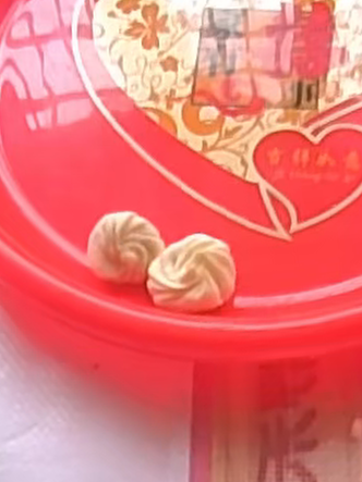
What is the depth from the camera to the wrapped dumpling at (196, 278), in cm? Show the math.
Edges: (147, 273), (236, 273)
True size across the view ≈ 3.5 cm
Apparent size = 236 - 147 = 89 px
Focal length ≈ 860 px
Depth = focal length * true size / apparent size = 860 * 3.5 / 89 = 33.8 cm
